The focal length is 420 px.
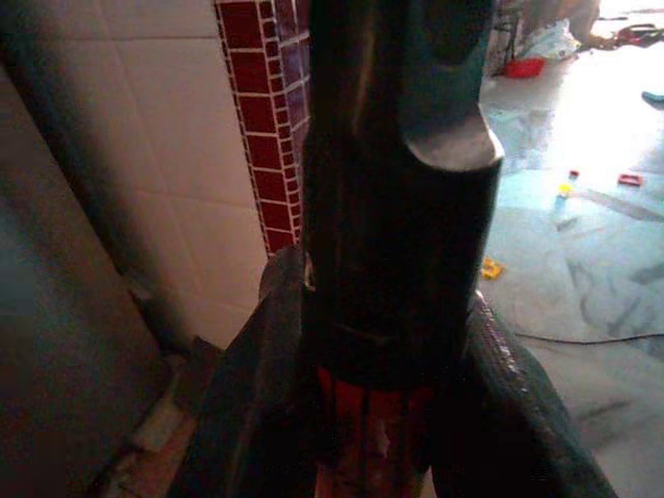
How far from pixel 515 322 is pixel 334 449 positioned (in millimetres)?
1083

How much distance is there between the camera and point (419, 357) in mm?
59

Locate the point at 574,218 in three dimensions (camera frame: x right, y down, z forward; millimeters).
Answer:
(785, -92, 1355)

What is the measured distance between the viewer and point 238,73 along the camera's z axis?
0.507 m

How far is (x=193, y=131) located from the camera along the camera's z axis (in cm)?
60.2

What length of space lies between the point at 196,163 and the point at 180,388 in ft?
1.674

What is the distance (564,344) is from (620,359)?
11.4 centimetres

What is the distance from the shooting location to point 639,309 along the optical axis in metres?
1.039

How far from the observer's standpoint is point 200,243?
74.8 centimetres

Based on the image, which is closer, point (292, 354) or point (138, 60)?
point (292, 354)

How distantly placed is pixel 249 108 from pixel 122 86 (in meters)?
0.228

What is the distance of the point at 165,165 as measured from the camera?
67.4cm

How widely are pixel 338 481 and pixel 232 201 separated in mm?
604

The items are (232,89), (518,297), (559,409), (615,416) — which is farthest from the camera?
(518,297)

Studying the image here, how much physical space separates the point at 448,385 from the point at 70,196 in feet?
2.376

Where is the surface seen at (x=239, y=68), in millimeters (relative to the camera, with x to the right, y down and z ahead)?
(-111, -213, 504)

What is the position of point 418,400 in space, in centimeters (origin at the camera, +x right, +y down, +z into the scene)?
(1.3, 2.3, 6.3)

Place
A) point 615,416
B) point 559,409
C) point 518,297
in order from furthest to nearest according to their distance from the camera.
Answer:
point 518,297 → point 615,416 → point 559,409

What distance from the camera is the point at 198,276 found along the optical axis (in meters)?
0.814

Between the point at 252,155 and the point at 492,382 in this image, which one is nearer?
the point at 492,382

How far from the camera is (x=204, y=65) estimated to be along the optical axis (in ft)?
1.738

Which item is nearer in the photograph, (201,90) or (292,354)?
(292,354)

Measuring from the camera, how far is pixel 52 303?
0.642 meters
